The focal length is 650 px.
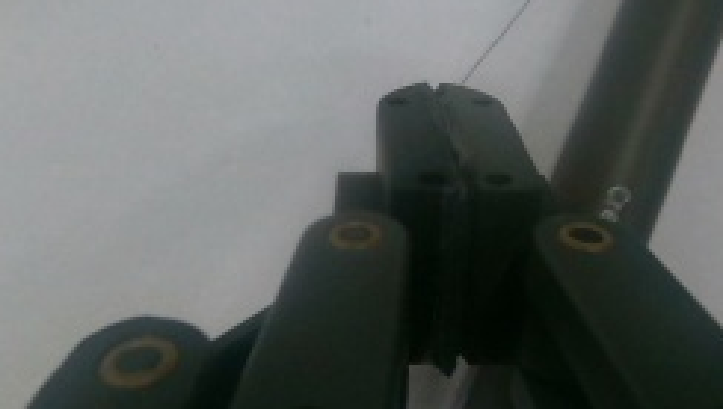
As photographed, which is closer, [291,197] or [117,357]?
[117,357]

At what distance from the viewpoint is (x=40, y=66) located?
0.387 feet

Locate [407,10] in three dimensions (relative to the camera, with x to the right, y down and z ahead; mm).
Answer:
(9, -38, 124)

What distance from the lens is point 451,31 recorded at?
12.4 centimetres

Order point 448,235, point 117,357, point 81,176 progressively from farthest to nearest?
point 81,176
point 448,235
point 117,357

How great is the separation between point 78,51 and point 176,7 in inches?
0.76

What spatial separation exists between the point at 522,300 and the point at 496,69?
57mm

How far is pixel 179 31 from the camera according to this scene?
4.74 inches

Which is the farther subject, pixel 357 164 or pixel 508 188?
pixel 357 164

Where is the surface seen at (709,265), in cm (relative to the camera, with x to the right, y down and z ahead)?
(6.9, 1.2, 12.4)

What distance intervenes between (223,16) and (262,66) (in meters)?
0.012

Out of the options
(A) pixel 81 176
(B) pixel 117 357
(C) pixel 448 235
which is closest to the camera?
(B) pixel 117 357

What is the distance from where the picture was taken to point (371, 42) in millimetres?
123

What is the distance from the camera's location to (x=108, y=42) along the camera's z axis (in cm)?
11.9

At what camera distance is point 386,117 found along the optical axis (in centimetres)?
10.1

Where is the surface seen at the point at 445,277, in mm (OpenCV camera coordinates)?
(11, 10, 85)

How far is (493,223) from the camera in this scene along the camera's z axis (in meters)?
0.082

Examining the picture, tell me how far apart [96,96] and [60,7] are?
1.8 centimetres

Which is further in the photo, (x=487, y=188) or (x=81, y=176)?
(x=81, y=176)

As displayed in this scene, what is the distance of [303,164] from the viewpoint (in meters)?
0.120

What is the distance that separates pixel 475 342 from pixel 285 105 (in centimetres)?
5.8

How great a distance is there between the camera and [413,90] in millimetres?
117
